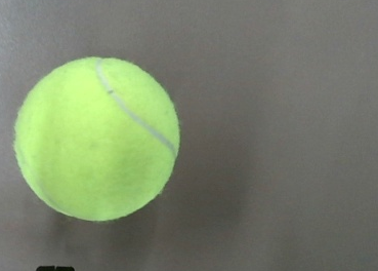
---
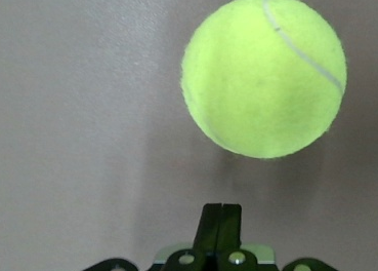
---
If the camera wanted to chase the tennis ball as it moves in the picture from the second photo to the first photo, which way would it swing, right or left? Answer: Left.
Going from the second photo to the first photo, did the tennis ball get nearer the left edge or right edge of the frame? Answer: Left edge.
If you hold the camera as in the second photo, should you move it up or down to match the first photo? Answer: Up.
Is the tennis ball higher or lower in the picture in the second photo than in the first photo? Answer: Higher.
